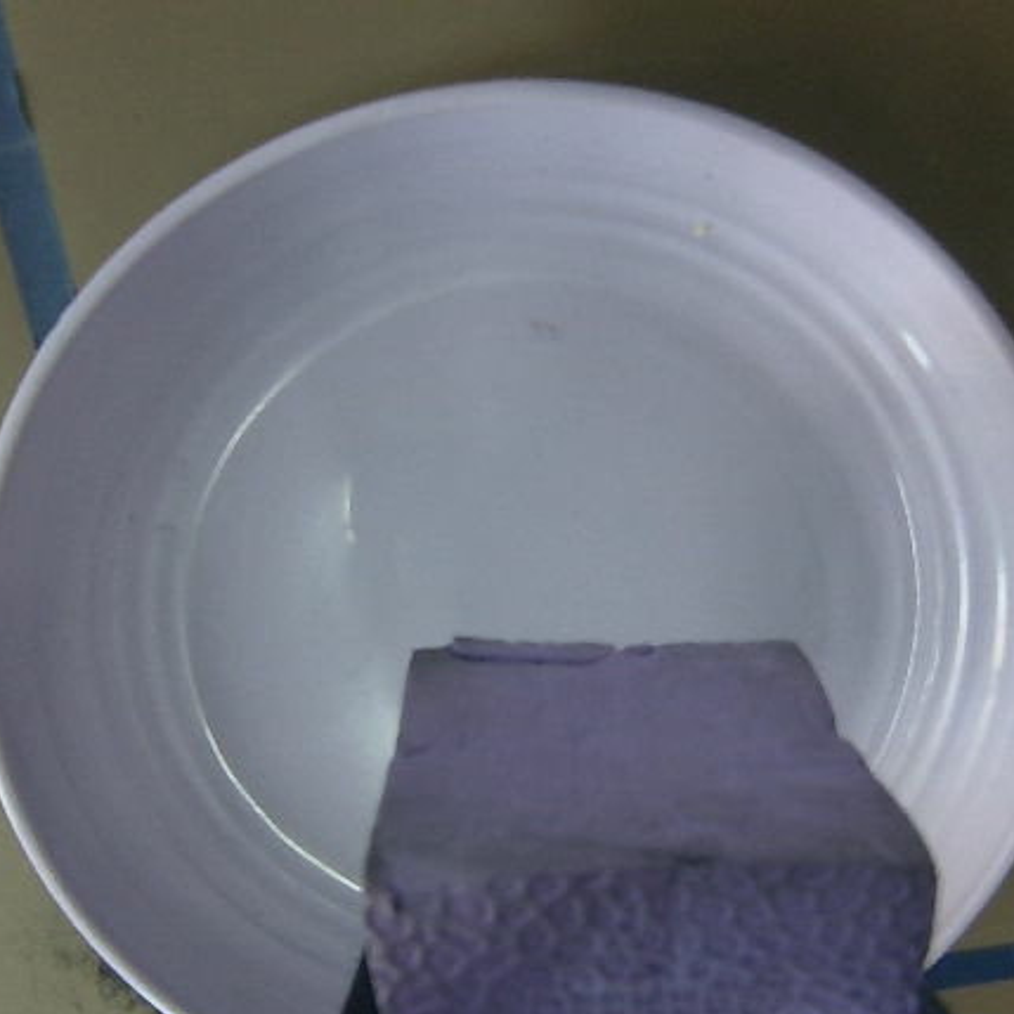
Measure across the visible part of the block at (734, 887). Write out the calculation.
True size ≈ 5.9 cm
Edges: (367, 887), (934, 887)
Apparent size = 934 - 367 = 567 px
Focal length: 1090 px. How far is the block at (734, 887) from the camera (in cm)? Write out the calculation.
Distance from the camera = focal length × true size / apparent size = 1090 × 5.9 / 567 = 11.3 cm
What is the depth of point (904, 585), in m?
0.216
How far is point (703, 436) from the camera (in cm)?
20.8
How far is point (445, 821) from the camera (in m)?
0.117
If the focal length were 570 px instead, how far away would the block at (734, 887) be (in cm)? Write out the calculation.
Distance from the camera = focal length × true size / apparent size = 570 × 5.9 / 567 = 5.9 cm
